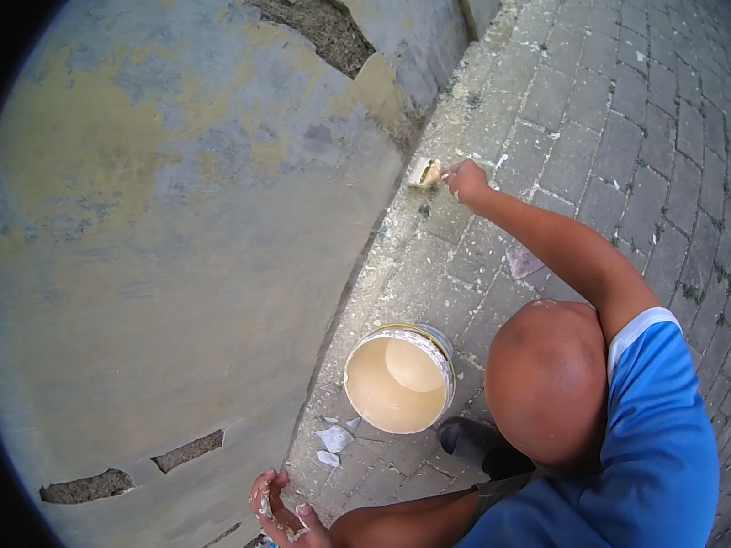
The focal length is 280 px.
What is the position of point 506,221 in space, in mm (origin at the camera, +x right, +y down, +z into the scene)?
(193, -73, 348)

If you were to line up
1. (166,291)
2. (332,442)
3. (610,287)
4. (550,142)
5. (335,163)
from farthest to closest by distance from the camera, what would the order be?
(332,442)
(550,142)
(335,163)
(166,291)
(610,287)

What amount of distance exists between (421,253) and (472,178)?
251mm

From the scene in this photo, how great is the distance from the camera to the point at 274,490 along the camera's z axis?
0.858 ft

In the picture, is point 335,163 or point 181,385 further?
point 335,163

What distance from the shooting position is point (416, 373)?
0.650m

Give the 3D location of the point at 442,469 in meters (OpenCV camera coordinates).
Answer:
(0.187, 0.520, 0.593)

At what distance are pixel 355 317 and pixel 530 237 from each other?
479 mm

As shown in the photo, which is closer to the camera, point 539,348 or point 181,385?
point 539,348

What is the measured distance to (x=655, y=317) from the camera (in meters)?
0.126

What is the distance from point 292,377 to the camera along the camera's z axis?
62.7 centimetres

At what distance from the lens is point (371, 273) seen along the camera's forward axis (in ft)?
2.227

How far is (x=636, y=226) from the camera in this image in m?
0.379

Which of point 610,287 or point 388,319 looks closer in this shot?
point 610,287

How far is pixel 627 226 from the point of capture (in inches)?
15.44

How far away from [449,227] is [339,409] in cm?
56.6

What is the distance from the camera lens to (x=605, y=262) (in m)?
0.207

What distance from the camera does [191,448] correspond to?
39.0 centimetres

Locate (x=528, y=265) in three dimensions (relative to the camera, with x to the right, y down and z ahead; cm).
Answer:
(33.7, -1.8, 51.4)

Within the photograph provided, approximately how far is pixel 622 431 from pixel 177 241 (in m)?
0.445

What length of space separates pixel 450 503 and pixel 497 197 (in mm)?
481

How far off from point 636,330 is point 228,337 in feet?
1.650

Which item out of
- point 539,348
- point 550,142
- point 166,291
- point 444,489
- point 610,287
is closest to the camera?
point 539,348
